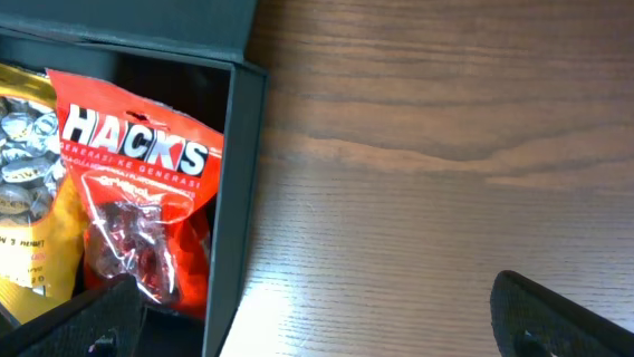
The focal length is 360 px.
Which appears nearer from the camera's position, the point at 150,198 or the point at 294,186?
the point at 150,198

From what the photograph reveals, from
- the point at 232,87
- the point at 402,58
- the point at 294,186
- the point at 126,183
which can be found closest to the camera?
the point at 232,87

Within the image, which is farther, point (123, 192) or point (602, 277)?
point (602, 277)

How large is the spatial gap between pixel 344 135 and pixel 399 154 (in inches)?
1.59

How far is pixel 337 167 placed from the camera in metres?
0.256

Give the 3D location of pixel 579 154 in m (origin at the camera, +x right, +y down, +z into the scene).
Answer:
(0.181, -0.017, 0.250)

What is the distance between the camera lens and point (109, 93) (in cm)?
20.2

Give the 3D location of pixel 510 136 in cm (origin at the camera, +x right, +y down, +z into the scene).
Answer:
(13.2, -2.9, 24.8)

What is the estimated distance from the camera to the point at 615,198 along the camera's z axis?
0.841 feet

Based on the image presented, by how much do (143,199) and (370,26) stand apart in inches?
7.09

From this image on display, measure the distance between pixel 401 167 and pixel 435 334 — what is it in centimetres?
13.5

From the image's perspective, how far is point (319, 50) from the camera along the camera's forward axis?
238 millimetres

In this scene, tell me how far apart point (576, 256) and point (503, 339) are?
0.231 meters

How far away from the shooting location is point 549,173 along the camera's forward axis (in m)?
0.253

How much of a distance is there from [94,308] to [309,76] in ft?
0.642

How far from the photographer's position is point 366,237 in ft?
0.874

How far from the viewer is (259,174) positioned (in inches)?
10.15

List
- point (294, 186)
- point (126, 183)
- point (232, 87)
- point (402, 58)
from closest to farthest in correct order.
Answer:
1. point (232, 87)
2. point (126, 183)
3. point (402, 58)
4. point (294, 186)

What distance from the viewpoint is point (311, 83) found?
0.243 metres

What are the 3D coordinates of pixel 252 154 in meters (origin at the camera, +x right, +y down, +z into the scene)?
(-0.042, -0.016, 0.239)

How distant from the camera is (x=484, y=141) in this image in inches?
9.82

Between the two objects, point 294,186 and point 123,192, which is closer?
point 123,192

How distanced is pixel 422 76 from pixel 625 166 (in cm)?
15.5
